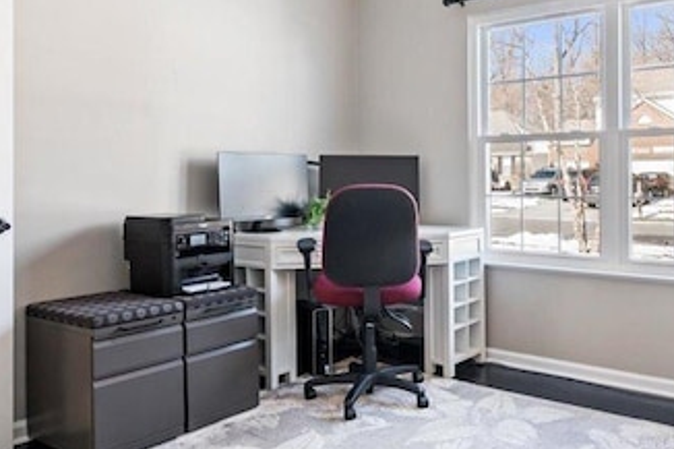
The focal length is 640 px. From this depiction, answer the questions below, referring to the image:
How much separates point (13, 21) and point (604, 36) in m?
2.97

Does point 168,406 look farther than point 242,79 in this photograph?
No

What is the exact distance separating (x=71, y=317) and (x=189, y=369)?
563mm

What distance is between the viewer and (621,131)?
11.2 feet

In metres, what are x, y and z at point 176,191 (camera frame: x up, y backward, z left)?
(0.20, -3.75, 0.86)

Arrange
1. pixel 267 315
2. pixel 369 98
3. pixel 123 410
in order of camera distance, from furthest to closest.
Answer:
pixel 369 98
pixel 267 315
pixel 123 410

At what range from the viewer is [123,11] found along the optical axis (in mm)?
3446

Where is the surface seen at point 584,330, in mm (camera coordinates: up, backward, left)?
(-614, -3595, -1440)

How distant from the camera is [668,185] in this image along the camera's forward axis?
3279mm

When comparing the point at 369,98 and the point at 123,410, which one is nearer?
the point at 123,410

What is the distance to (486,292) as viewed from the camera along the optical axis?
405 centimetres

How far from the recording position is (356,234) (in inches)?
125

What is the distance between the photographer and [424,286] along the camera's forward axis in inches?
151

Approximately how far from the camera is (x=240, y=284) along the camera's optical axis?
12.3ft

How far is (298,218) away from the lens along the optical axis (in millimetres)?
4162

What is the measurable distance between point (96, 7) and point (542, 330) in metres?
3.02

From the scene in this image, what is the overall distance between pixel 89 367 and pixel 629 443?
2.31 m

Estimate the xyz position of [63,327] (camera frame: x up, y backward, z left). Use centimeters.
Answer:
(-42, -301, 113)

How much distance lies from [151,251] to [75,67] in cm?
97

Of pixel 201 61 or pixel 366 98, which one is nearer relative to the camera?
pixel 201 61

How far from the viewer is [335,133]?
4609 mm

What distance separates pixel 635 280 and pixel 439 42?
78.4 inches

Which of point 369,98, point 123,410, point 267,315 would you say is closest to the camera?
point 123,410
